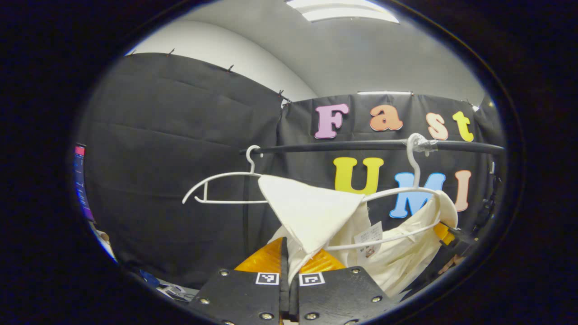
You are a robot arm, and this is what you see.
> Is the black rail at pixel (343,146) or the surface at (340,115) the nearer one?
In the comparison between the black rail at pixel (343,146) and the surface at (340,115), the closer to the camera is the black rail at pixel (343,146).
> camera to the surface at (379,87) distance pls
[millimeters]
From the lens, the surface at (379,87) is about 1770 millimeters away.
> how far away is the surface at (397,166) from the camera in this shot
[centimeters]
In camera coordinates, the surface at (397,166) has a depth of 67.2 centimeters.
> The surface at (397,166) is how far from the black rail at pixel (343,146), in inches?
The segment joining the black rail at pixel (343,146) and the surface at (397,166) has a length of 25.0 inches.
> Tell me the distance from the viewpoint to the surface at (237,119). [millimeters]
The surface at (237,119) appears at a camera distance of 1038 millimeters.
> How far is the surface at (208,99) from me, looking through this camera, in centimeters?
In this image, the depth of the surface at (208,99) is roughly 85.5 centimeters.
